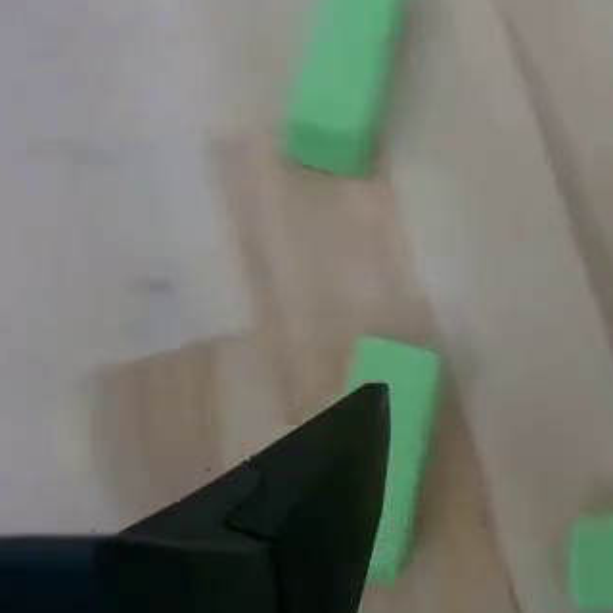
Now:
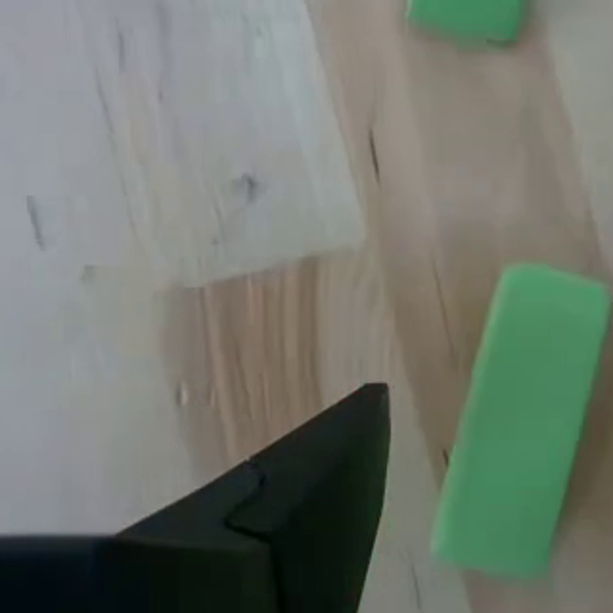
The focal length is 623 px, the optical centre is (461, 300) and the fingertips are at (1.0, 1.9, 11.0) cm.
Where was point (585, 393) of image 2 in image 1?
[425, 440]
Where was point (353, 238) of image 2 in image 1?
[243, 325]
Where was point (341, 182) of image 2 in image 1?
[233, 282]
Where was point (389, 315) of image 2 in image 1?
[275, 387]
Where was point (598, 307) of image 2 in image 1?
[432, 371]
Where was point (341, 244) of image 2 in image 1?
[234, 329]
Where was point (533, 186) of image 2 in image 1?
[382, 279]
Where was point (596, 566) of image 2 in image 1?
[445, 580]
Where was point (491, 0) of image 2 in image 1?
[343, 144]
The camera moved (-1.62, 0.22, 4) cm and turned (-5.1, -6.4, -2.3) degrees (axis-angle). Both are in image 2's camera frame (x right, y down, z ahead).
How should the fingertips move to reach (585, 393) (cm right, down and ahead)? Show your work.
In image 1: (425, 440)
Lens distortion: small
With the camera's turn undone = (425, 440) rotated by (5.1, 6.4, 2.3) degrees = (490, 382)
Shift in x = 490 - 585 = -95 px
Pixels from centre = 490 - 461 = 29 px
Depth = (focal length * move right - pixels from centre * move ahead) / shift = (623 * (-1.62) - 29 * 4) / (-95) = (-1009.26 - 116) / (-95) = -1125.26 / (-95) = 11.8 cm
Right of the camera = (x - centre x) * depth / focal length = (585 - 461) * 11.8 / 623 = 2.3 cm
Down from the camera = (y - centre y) * depth / focal length = (393 - 300) * 11.8 / 623 = 1.8 cm
From the fingertips = (right, down, depth) - fingertips = (2.3, 1.8, 11.8) - (1.0, 1.9, 11.0) = (1.3, -0.1, 0.8) cm
If I closed now, would that point be between the fingertips? maybe
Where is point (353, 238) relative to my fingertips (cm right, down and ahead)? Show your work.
In image 1: (243, 325)
Lens distortion: small
With the camera's turn undone = (243, 325) rotated by (5.1, 6.4, 2.3) degrees = (319, 262)
Shift in x = 319 - 353 = -34 px
Pixels from centre = 319 - 461 = -142 px
Depth = (focal length * move right - pixels from centre * move ahead) / shift = (623 * (-1.62) - (-142) * 4) / (-34) = (-1009.26 - (-568)) / (-34) = -441.26 / (-34) = 13.0 cm
Right of the camera = (x - centre x) * depth / focal length = (353 - 461) * 13.0 / 623 = -2.3 cm
Down from the camera = (y - centre y) * depth / focal length = (238 - 300) * 13.0 / 623 = -1.3 cm
From the fingertips = (right, down, depth) - fingertips = (-2.3, -1.3, 13.0) - (1.0, 1.9, 11.0) = (-3.3, -3.2, 2.0) cm
If I closed now, would that point be between the fingertips? no
